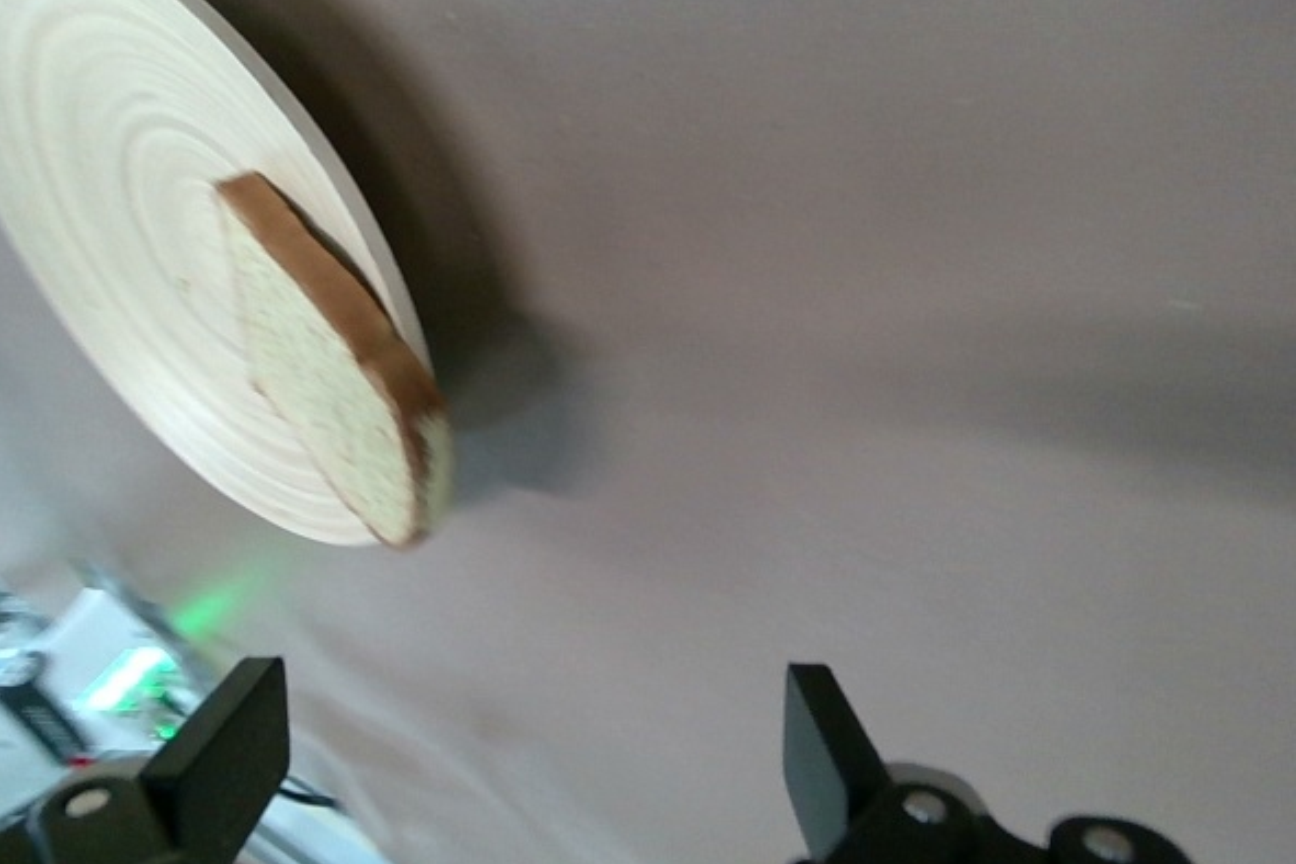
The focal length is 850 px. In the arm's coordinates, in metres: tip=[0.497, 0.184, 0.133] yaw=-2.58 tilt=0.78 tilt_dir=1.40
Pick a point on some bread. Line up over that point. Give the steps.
Bread: pixel (334, 367)
Spot straight below the gripper: (810, 331)
Gap right in the image ≈ -0.153 m
Gap up in the image ≈ -0.039 m
Image right, in the arm's axes = (cos(yaw), sin(yaw)) = (cos(-2.58), sin(-2.58)) = (-0.846, -0.533)
Image up, in the arm's axes = (-sin(yaw), cos(yaw)) = (0.533, -0.846)
Move = gap right × image right + gap up × image up = -0.153 × (-0.846, -0.533) + (-0.039) × (0.533, -0.846) = (0.109, 0.115) m
Target = tip + move = (0.497, 0.184) + (0.109, 0.115) = (0.606, 0.299) m
Length of the move = √(0.109² + 0.115²) = 0.158 m
Lined up to begin with (within 0.02 m)? 0.158 ≥ 0.02, so no
